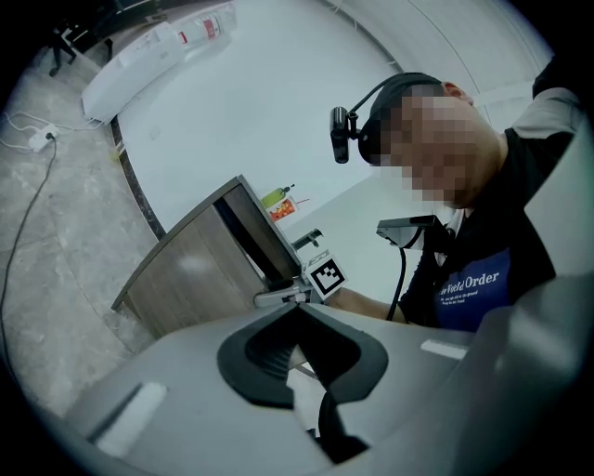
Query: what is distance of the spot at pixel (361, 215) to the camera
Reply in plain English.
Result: Estimated at 1166 millimeters.
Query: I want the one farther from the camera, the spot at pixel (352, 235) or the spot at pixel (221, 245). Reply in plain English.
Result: It would be the spot at pixel (352, 235).
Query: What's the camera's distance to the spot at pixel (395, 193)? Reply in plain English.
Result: It's about 1218 millimeters away.
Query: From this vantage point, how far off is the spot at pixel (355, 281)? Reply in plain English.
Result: Its depth is about 1279 millimeters.
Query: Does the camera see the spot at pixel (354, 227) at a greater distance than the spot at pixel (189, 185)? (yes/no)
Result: Yes
